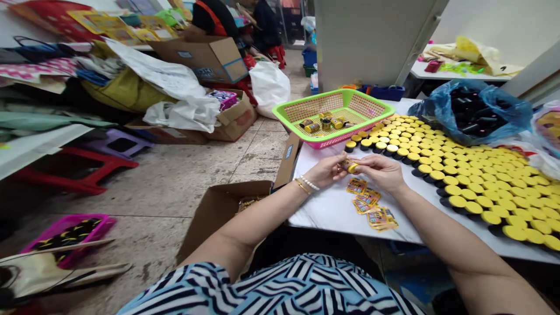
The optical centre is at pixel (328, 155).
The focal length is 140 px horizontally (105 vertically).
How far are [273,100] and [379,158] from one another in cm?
153.2

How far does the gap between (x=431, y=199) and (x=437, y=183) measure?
0.191ft

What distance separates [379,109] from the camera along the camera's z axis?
51.1cm

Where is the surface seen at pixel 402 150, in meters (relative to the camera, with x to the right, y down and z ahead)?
(0.217, -0.021, 0.412)

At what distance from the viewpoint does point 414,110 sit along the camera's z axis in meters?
0.563

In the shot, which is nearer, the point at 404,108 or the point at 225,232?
the point at 225,232

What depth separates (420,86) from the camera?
97.3cm

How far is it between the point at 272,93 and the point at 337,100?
1176 mm

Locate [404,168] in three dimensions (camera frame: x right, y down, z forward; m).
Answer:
(0.228, 0.048, 0.423)

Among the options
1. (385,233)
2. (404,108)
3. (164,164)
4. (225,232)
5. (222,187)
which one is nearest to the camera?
(225,232)

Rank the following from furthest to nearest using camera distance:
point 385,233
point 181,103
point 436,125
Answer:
point 181,103 → point 436,125 → point 385,233

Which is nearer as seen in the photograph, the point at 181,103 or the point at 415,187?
the point at 415,187

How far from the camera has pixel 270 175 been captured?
1.142 meters

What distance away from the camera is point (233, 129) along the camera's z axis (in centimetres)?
130.1

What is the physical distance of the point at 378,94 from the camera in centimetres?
70.4

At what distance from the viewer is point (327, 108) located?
1.872 ft

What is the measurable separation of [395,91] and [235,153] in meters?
1.383

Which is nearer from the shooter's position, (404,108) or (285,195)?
(285,195)

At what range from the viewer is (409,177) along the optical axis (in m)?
0.404

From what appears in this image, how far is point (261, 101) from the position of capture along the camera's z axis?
1.440 meters

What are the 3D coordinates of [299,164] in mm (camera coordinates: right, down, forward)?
(-85, 33, 420)

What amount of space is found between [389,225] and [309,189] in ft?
0.673

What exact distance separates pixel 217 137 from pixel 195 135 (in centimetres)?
18.2
